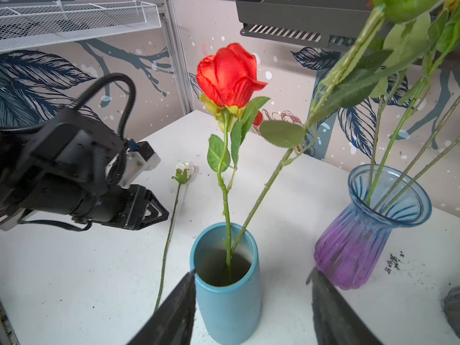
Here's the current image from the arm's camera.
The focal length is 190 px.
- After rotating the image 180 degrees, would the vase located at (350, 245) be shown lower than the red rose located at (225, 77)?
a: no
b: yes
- a
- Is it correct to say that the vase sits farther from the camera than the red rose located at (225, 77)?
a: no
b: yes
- b
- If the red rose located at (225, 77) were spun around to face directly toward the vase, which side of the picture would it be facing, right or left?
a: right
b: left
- a
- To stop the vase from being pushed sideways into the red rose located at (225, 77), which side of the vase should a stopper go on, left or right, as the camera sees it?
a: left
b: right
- a
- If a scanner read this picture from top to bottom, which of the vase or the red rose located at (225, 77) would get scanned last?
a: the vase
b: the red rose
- a
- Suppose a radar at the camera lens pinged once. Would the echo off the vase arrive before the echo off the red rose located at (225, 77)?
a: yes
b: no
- b
